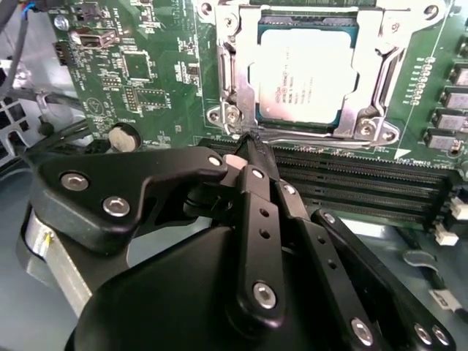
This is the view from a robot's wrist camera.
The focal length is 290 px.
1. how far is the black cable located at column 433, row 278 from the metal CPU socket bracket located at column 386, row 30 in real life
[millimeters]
133
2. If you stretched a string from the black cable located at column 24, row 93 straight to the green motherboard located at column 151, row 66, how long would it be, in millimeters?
121
